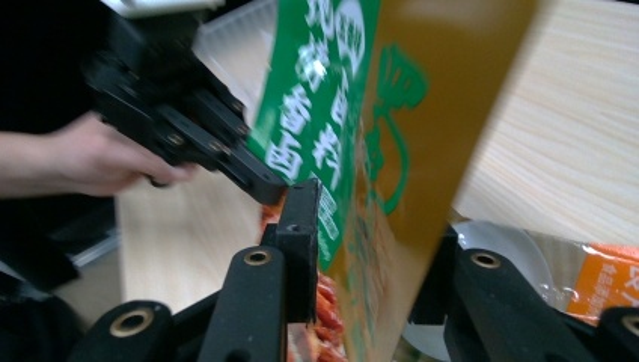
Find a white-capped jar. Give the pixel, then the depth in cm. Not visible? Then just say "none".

none

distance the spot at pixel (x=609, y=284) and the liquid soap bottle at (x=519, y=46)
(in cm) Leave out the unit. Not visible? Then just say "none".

none

